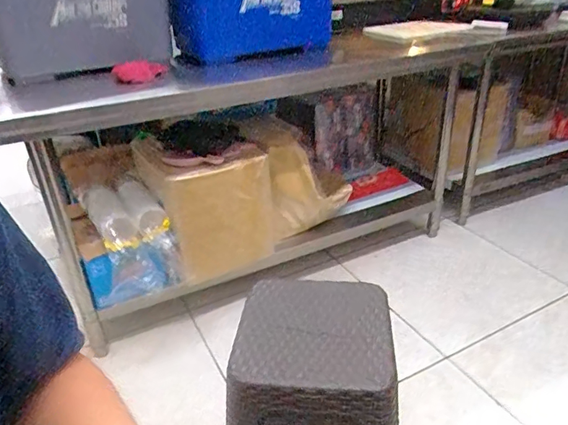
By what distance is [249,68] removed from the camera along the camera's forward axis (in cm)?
155.7

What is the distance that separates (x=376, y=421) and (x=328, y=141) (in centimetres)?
165.3

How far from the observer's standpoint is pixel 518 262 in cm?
168.7

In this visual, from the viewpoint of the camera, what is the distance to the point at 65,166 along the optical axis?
5.415 feet

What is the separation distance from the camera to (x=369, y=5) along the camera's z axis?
184.1cm

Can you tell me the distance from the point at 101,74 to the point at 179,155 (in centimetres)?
30.4

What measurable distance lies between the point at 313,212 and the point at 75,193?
82.6 centimetres

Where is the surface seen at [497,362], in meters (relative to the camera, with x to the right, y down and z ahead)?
(0.622, 0.438, 1.372)

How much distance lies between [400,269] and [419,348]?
1.404 ft

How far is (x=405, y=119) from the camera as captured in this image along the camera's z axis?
204.0cm

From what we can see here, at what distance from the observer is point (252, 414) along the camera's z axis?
2.448 ft

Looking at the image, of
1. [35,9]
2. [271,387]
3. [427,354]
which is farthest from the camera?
[427,354]

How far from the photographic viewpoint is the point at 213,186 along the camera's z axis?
4.730 ft

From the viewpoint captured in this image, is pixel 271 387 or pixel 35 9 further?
pixel 35 9

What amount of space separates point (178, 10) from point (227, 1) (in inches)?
6.24

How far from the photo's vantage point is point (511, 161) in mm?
2178

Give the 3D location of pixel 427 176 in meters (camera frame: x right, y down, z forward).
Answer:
(0.657, -0.163, 2.157)

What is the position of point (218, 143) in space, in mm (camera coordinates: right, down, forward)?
(-207, -219, 1491)

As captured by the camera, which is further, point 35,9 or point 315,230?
point 315,230

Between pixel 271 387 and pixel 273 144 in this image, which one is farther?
pixel 273 144

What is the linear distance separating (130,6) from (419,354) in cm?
132.8

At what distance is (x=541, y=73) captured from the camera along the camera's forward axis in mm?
1821

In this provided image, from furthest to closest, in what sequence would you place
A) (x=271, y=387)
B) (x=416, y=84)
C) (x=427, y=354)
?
(x=416, y=84) > (x=427, y=354) > (x=271, y=387)
